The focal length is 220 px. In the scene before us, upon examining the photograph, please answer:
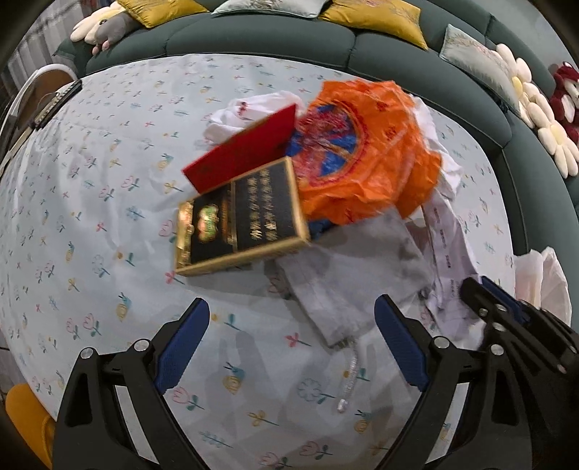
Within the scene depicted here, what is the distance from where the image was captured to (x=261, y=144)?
144mm

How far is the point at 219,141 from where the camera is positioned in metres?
0.19

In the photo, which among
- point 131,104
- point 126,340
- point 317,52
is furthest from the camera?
point 317,52

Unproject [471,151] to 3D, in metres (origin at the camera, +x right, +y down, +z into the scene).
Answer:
(0.278, -0.128, 0.240)

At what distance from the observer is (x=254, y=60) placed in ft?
0.90

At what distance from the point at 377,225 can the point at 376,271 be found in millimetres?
36

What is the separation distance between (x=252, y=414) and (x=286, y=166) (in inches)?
6.38

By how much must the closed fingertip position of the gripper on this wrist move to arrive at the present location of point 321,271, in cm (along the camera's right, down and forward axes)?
(2.2, -0.9, 2.2)

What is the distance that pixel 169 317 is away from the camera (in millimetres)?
131

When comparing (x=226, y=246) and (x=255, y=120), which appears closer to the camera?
(x=226, y=246)

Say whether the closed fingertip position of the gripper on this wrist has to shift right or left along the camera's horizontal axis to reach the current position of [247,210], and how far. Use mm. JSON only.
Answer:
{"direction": "left", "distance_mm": 25}

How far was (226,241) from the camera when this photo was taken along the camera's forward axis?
0.13 meters

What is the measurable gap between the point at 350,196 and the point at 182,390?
16.4cm

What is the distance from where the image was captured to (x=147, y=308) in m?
0.13

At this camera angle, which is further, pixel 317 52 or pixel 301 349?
pixel 317 52

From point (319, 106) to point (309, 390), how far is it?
0.20 metres

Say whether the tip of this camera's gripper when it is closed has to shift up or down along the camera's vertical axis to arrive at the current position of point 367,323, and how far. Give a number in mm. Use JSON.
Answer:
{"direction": "down", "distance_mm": 28}

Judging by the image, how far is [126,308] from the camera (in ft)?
0.42

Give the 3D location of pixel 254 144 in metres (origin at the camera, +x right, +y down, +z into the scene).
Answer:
(-0.024, -0.061, 0.140)

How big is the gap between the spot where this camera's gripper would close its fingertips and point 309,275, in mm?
24

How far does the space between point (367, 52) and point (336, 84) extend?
607 mm

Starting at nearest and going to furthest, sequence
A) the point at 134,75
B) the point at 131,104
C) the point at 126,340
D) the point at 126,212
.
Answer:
1. the point at 126,340
2. the point at 126,212
3. the point at 131,104
4. the point at 134,75

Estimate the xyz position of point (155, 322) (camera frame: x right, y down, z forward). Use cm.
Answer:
(-9.6, 6.2, 12.9)

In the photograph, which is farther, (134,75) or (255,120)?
(134,75)

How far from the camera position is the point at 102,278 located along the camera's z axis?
0.438 ft

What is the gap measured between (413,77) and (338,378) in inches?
30.92

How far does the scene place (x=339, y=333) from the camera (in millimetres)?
138
